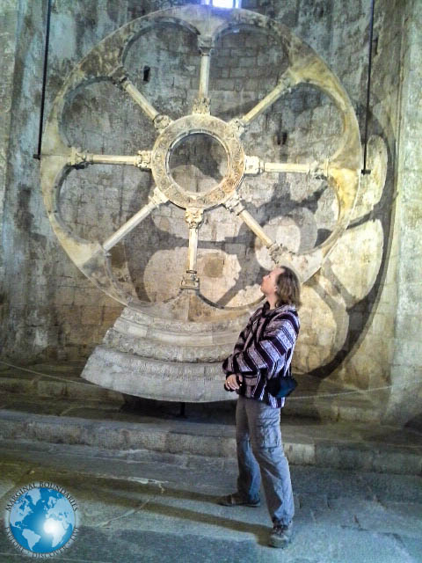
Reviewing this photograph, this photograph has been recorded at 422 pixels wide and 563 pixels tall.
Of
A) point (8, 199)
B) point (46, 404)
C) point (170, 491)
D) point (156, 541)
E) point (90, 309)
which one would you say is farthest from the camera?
point (90, 309)

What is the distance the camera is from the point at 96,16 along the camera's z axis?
22.5ft

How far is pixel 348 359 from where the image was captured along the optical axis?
5898 mm

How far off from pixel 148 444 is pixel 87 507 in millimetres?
1056

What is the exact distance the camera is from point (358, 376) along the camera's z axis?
566cm

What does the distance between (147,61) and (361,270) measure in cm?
445

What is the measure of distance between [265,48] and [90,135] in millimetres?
2922

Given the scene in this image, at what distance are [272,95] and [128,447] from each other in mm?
3586

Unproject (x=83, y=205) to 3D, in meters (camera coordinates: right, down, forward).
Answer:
(-1.84, -1.09, 6.89)

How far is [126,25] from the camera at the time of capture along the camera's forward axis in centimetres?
480

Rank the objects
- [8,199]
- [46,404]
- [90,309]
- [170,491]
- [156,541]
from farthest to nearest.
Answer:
1. [90,309]
2. [8,199]
3. [46,404]
4. [170,491]
5. [156,541]

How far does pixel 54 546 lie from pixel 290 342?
1548 millimetres

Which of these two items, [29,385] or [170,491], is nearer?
[170,491]

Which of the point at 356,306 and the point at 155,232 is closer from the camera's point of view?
the point at 356,306

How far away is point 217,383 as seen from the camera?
395cm

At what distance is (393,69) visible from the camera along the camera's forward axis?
5.35 m

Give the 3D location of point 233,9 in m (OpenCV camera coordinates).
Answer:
(0.22, -2.68, 4.72)

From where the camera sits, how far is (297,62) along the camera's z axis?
471 cm

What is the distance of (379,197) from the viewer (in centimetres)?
555

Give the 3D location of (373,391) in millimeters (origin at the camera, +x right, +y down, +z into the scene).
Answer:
(1630, 1100, 4824)

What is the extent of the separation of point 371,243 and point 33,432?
13.6ft

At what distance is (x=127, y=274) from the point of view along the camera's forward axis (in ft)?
23.2

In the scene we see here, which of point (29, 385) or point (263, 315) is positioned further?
point (29, 385)
